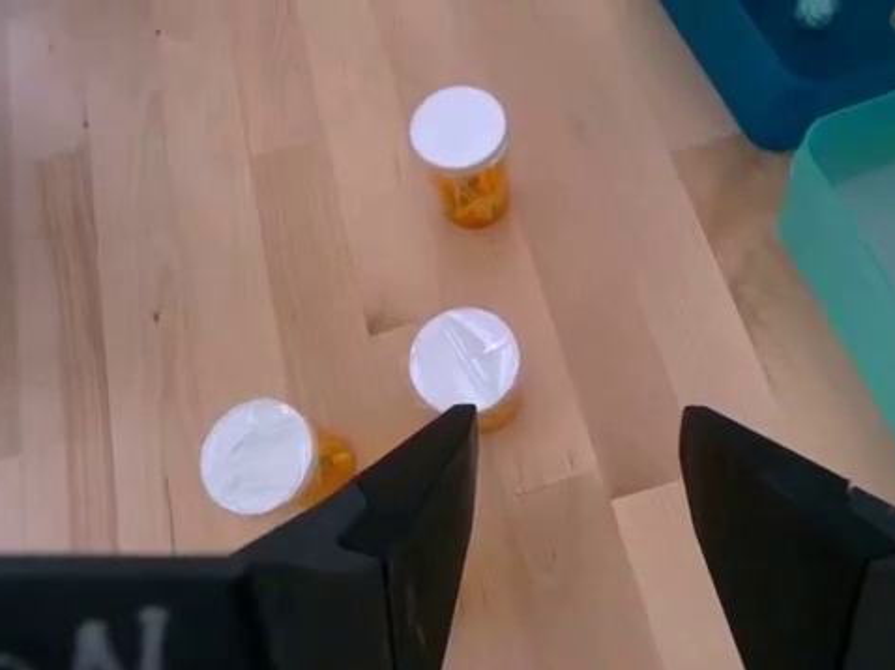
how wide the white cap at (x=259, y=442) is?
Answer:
Approx. 1.8 in.
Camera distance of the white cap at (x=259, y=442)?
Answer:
Approx. 9.4 in.
